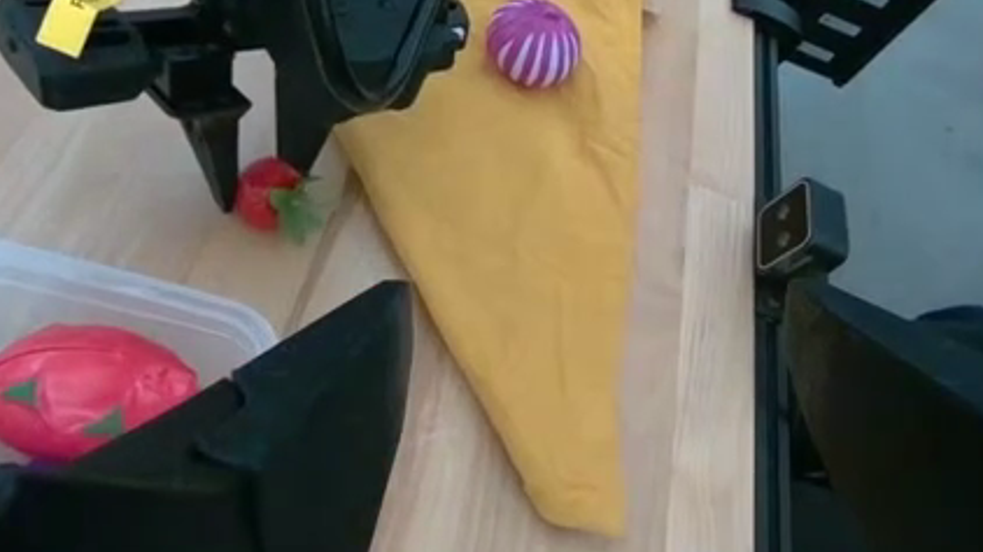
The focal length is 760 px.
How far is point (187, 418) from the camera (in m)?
0.066
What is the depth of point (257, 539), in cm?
6.0
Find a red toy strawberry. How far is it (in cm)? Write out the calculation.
Location: (276, 206)
Opposite edges: (239, 179), (322, 221)
Size in the image = sqrt((322 - 239)^2 + (221 - 179)^2) = 93 px
Real size: about 4.4 cm
Depth = focal length * real size / size in the image = 760 * 4.4 / 93 = 36.0 cm
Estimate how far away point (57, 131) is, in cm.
34.1
